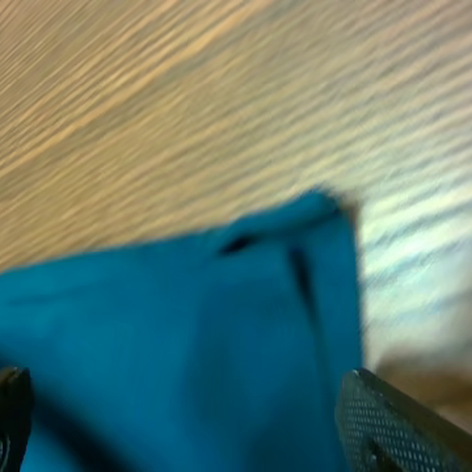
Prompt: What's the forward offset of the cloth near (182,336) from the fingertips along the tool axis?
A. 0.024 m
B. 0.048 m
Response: B.

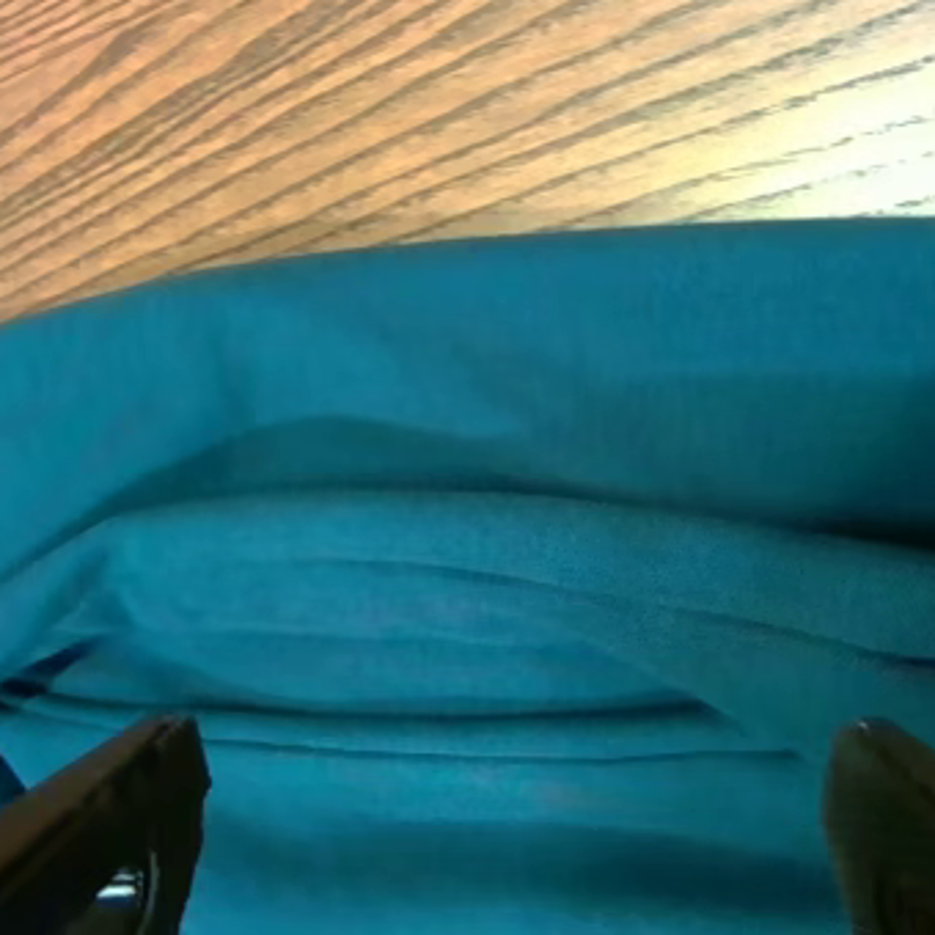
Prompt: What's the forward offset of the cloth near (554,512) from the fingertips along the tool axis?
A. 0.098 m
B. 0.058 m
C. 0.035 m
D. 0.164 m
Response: A.

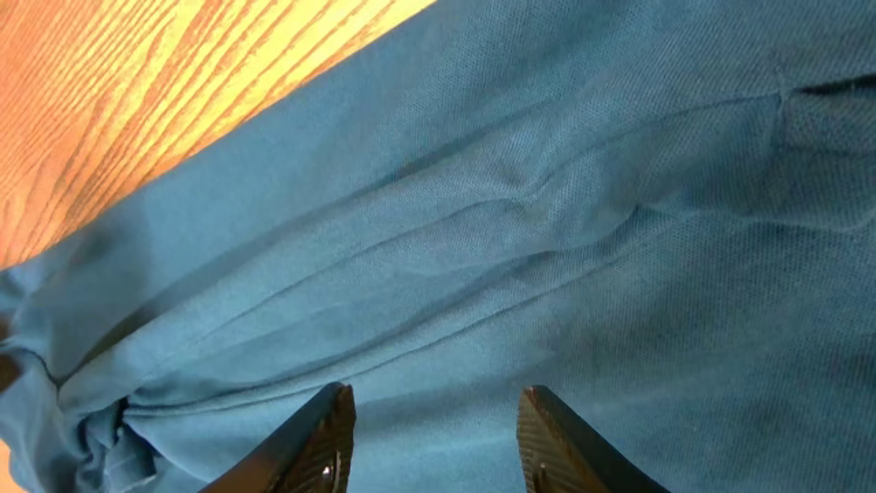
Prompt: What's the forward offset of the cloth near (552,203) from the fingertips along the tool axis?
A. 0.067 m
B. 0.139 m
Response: A.

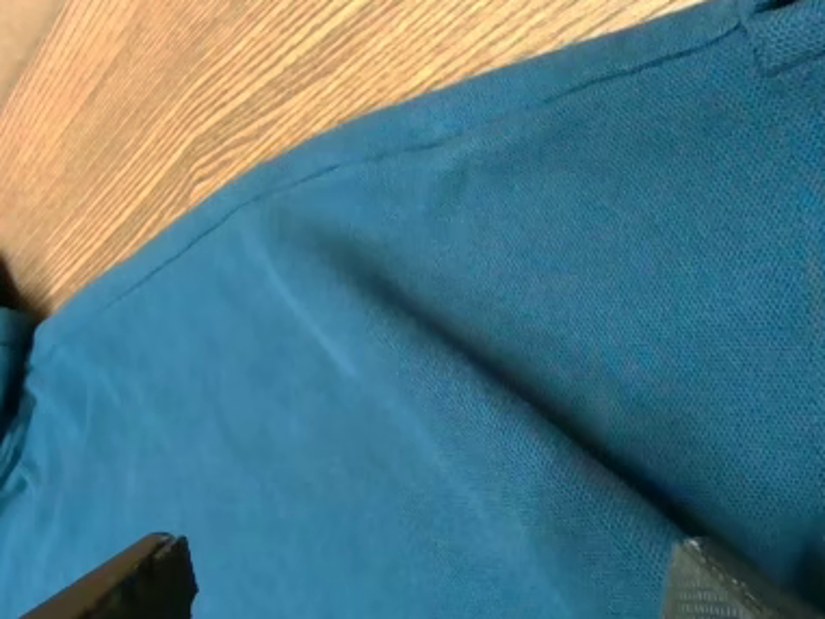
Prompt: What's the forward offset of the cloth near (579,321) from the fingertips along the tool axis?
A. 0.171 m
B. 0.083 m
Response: B.

